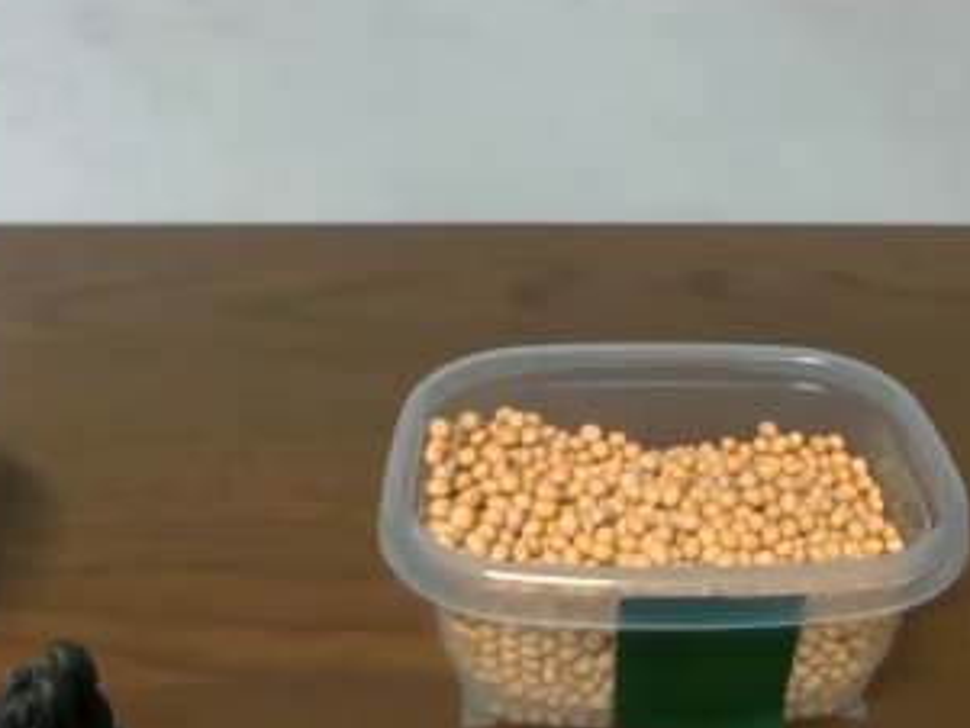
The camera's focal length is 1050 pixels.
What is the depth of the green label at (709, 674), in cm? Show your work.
True size ≈ 4.4 cm
Edge pixels: (617, 674), (787, 674)
Size in pixels = 787 − 617 = 170 px
Depth = focal length × true size ÷ size in pixels = 1050 × 4.4 ÷ 170 = 27.2 cm
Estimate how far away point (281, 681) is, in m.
0.314
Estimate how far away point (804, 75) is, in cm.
59.2
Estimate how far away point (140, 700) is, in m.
0.307
